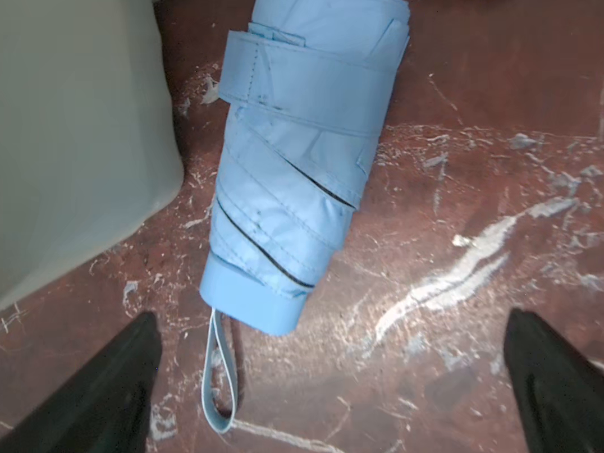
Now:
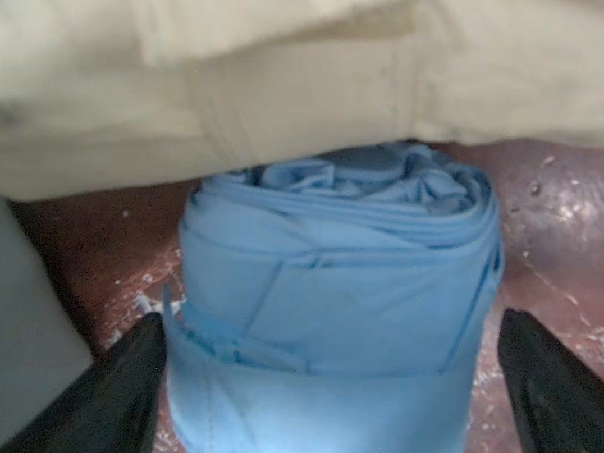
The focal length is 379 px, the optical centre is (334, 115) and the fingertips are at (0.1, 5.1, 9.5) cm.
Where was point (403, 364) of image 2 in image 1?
[349, 49]
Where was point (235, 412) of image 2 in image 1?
[265, 69]
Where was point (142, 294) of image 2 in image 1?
[209, 76]
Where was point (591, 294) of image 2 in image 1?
[465, 105]
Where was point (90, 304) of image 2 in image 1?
[177, 79]
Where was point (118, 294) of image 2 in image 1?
[195, 74]
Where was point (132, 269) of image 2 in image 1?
[207, 59]
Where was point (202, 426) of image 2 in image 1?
[246, 83]
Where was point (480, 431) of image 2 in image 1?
[392, 190]
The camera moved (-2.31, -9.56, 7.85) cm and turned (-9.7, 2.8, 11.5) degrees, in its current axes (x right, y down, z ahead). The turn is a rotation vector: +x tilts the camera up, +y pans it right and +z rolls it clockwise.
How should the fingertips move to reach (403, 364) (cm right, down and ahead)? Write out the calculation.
Same point in image 1: (349, 49)
Lens distortion: small
Corrected for the turn = (349, 49) rotated by (9.7, -2.8, -11.5) degrees = (310, -19)
Disparity in y = -19 − 364 = -383 px
Pixels from centre = -19 − 115 = -134 px
Depth = (focal length × move down − pixels from centre × move ahead) / disparity = (379 × (-9.56) − (-134) × 7.85) / (-383) = (-3623.24 − (-1051.9)) / (-383) = -2571.34 / (-383) = 6.7 cm
Right of the camera ≈ 1.2 cm
Down from the camera ≈ 4.1 cm
Offset = (right, down, depth) − fingertips = (1.2, 4.1, 6.7) − (0.1, 5.1, 9.5) = (1.1, -1.0, -2.8) cm
Would the fingertips close on that exact spot? no
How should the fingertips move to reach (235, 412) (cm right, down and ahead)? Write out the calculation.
Same point in image 1: (265, 69)
Lens distortion: small
Corrected for the turn = (265, 69) rotated by (9.7, -2.8, -11.5) degrees = (228, 19)
Disparity in y = 19 − 412 = -393 px
Pixels from centre = 19 − 115 = -96 px
Depth = (focal length × move down − pixels from centre × move ahead) / disparity = (379 × (-9.56) − (-96) × 7.85) / (-393) = (-3623.24 − (-753.6)) / (-393) = -2869.64 / (-393) = 7.3 cm
Right of the camera ≈ -1.9 cm
Down from the camera ≈ 5.4 cm
Offset = (right, down, depth) − fingertips = (-1.9, 5.4, 7.3) − (0.1, 5.1, 9.5) = (-2.0, 0.3, -2.2) cm
Would the fingertips close on that exact spot? yes
